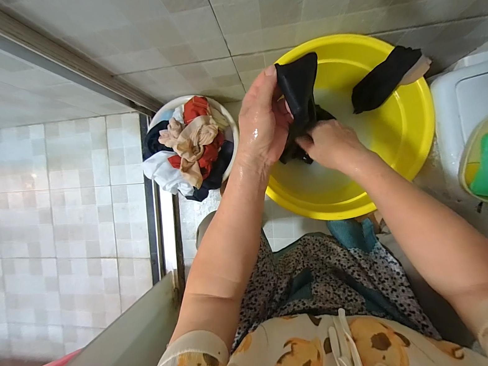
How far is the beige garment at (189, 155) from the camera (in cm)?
59.6
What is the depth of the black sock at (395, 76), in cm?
46.4
